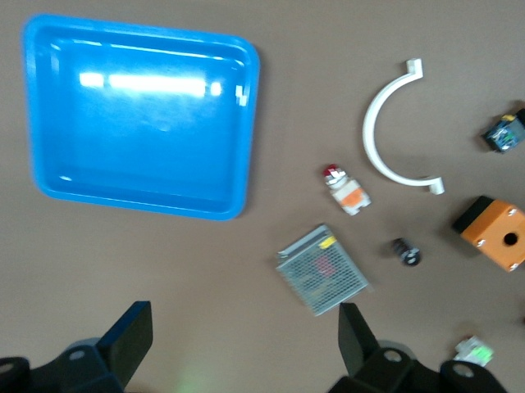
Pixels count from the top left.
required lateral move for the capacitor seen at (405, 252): right
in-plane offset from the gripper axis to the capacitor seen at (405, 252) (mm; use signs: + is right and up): [219, -43]
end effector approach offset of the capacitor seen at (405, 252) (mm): 305
